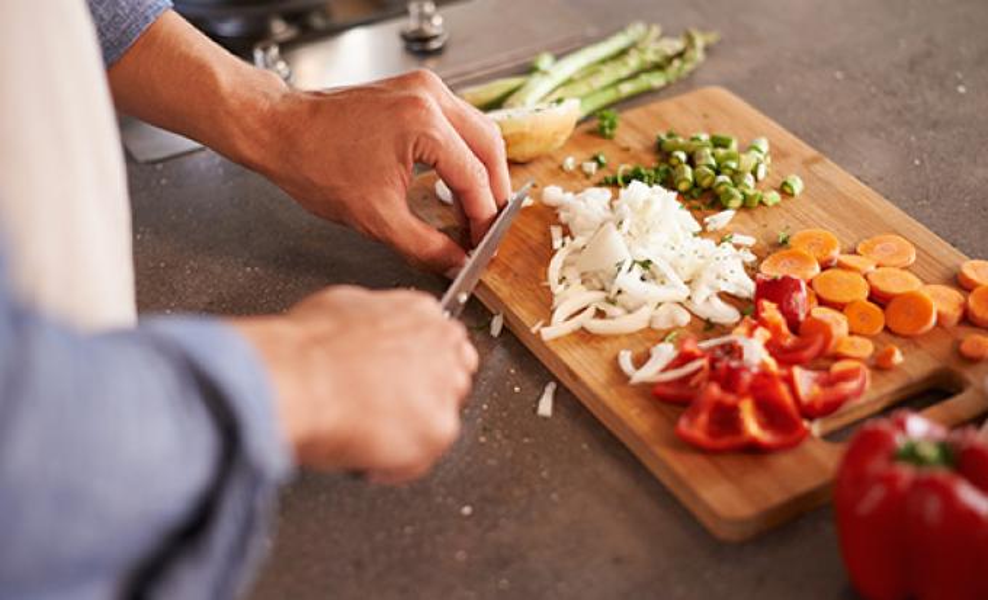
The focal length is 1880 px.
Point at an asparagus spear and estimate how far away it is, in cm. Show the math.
Pixel: (574, 66)
Endpoints: (504, 105), (644, 25)
Span in the image = √((644 − 504)² + (105 − 25)²) = 161 px
Physical span ≈ 14.2 cm
Depth = focal length × physical span / span in the image = 1880 × 14.2 / 161 = 165.8 cm
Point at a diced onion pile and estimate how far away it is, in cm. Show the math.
Pixel: (640, 263)
Endpoints: (552, 256), (747, 273)
Span in the image = √((747 − 552)² + (273 − 256)²) = 196 px
Physical span ≈ 14.2 cm
Depth = focal length × physical span / span in the image = 1880 × 14.2 / 196 = 136.2 cm
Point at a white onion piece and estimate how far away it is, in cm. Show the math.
Pixel: (619, 323)
Endpoints: (584, 329), (651, 314)
Span in the image = √((651 − 584)² + (329 − 314)²) = 69 px
Physical span ≈ 4.8 cm
Depth = focal length × physical span / span in the image = 1880 × 4.8 / 69 = 130.8 cm
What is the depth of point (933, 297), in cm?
133.4
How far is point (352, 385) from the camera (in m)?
1.073
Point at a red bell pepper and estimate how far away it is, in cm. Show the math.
Pixel: (743, 417)
Endpoints: (676, 424), (798, 413)
Span in the image = √((798 − 676)² + (424 − 413)²) = 122 px
Physical span ≈ 8.0 cm
Depth = focal length × physical span / span in the image = 1880 × 8.0 / 122 = 123.3 cm
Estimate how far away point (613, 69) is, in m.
1.666
